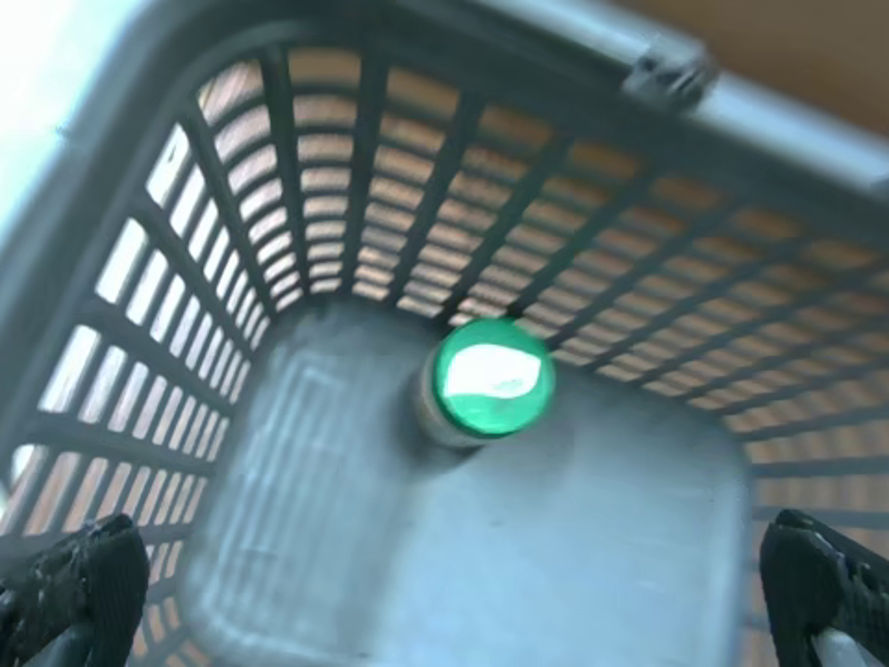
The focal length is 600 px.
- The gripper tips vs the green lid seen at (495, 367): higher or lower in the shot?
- Lower.
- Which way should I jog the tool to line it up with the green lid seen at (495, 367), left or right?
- Right.
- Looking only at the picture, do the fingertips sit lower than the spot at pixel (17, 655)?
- No.
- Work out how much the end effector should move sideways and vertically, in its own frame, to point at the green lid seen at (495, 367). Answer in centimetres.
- Right 2.1 cm, then down 8.7 cm.
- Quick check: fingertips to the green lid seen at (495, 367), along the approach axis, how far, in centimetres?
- 21.4 cm.
